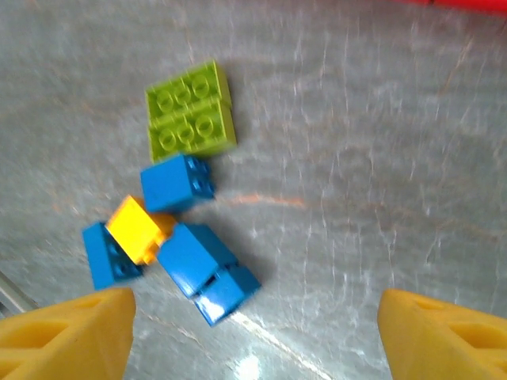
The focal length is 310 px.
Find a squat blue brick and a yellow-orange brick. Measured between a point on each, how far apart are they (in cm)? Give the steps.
Squat blue brick: at (176, 181), depth ≈ 21.4 cm
Yellow-orange brick: at (139, 229), depth ≈ 21.8 cm
Gap across the image ≈ 4.4 cm
Depth gap = 21.8 - 21.4 = 0.4 cm
Total distance = √(gap across the image² + depth gap²) = √(4.4² + 0.4²) = 4.4 cm
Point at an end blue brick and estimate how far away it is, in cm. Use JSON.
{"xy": [108, 257], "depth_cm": 22.5}
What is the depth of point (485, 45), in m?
0.188
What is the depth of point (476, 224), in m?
0.176
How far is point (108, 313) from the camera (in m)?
0.077
